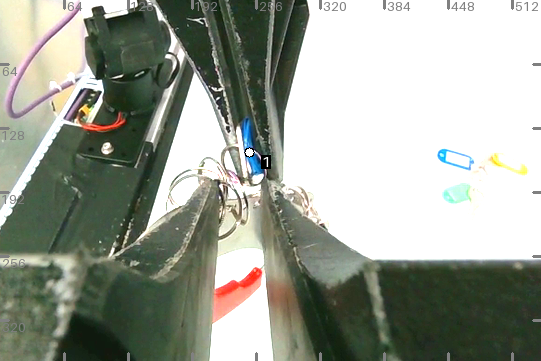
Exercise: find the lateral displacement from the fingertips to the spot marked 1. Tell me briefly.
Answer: About 3 mm right.
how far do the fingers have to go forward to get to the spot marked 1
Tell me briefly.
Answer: 5 mm along the approach axis.
